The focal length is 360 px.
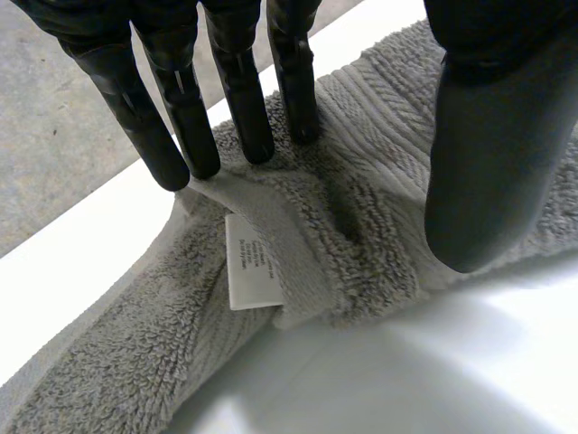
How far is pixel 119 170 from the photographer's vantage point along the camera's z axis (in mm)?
578

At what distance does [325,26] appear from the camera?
0.707 metres

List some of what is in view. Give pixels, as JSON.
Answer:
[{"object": "small white label", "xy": [251, 262]}]

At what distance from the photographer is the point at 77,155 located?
0.541 meters

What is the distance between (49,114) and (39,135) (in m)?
0.033

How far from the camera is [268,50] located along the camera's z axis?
2.164 ft

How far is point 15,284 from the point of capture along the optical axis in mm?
380

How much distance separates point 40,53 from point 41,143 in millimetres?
122

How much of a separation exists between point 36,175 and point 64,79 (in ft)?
0.483

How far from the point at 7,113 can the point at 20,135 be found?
3.1 cm

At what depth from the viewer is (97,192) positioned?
0.532 m

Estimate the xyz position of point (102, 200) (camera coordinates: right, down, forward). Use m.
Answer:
(-0.261, -0.027, 0.491)

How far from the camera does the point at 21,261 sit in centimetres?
43.3

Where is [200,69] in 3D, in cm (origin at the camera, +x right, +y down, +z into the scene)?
(-15.3, -26.0, 60.7)

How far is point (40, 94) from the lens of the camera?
0.498 metres
